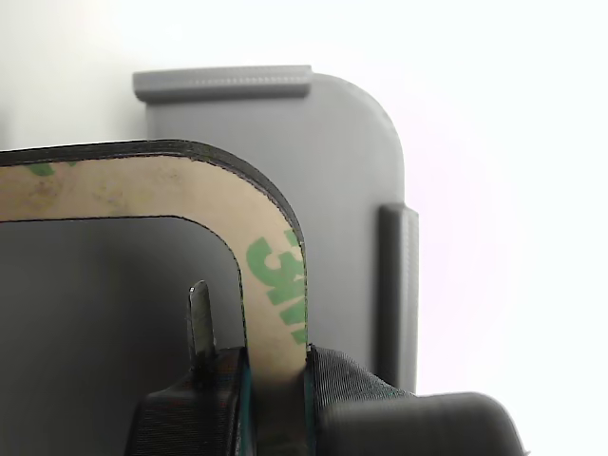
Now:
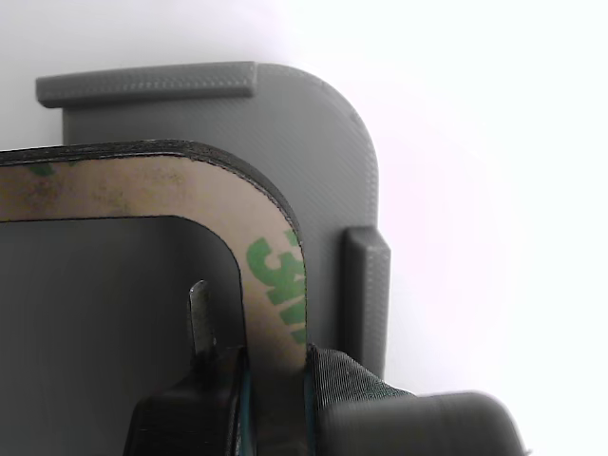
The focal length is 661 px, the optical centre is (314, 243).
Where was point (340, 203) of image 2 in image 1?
[376, 185]
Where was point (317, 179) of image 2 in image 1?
[357, 165]
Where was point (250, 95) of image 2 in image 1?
[303, 95]
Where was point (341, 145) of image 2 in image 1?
[376, 138]
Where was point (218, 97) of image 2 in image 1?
[277, 98]
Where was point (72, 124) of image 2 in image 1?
[157, 118]
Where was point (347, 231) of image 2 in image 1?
[382, 208]
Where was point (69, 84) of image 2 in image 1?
[158, 79]
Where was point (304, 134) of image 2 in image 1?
[346, 129]
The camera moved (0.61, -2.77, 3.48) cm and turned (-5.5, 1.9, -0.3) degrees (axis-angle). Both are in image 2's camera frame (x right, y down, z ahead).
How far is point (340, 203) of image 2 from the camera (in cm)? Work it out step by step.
Same point in image 1: (376, 185)
Lens distortion: small
With the camera's turn undone = (376, 185) rotated by (5.5, -1.9, 0.3) degrees = (355, 121)
Disparity in y = 121 - 203 = -82 px
Pixels from centre = 121 - 243 = -122 px
Depth = (focal length * move down - pixels from centre * move ahead) / disparity = (661 * (-2.77) - (-122) * 3.48) / (-82) = (-1830.97 - (-424.56)) / (-82) = -1406.41 / (-82) = 17.2 cm
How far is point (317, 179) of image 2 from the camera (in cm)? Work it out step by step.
Same point in image 1: (357, 165)
Lens distortion: small
With the camera's turn undone = (357, 165) rotated by (5.5, -1.9, 0.3) degrees = (336, 100)
Disparity in y = 100 - 179 = -79 px
Pixels from centre = 100 - 243 = -143 px
Depth = (focal length * move down - pixels from centre * move ahead) / disparity = (661 * (-2.77) - (-143) * 3.48) / (-79) = (-1830.97 - (-497.64)) / (-79) = -1333.33 / (-79) = 16.9 cm
